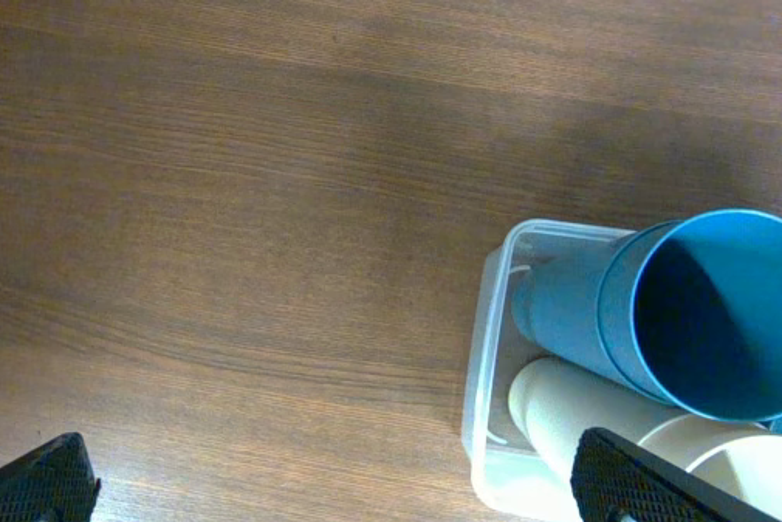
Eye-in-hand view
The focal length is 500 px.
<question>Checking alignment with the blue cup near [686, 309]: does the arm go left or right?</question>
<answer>Right.</answer>
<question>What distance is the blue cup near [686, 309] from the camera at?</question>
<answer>29.2 centimeters.</answer>
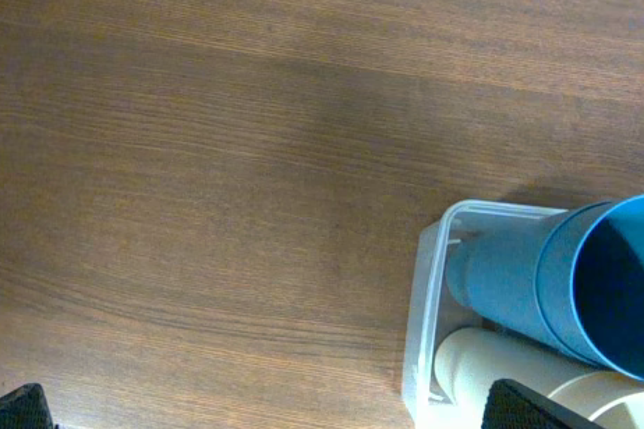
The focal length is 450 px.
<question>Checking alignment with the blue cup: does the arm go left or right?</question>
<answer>Right.</answer>
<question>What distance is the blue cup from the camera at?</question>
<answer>28.5 centimeters.</answer>
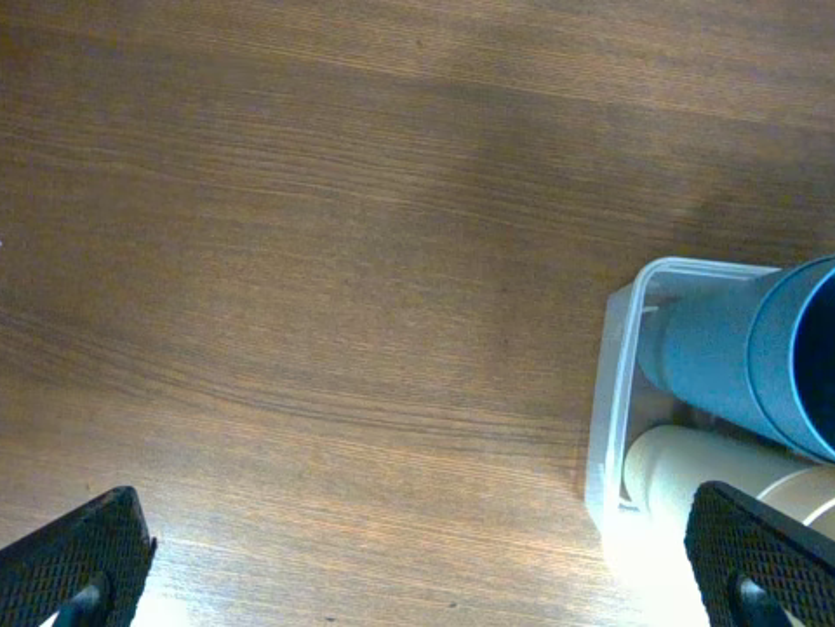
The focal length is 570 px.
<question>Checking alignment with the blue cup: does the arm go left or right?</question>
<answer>Right.</answer>
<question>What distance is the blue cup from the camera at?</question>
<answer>29.8 centimeters.</answer>
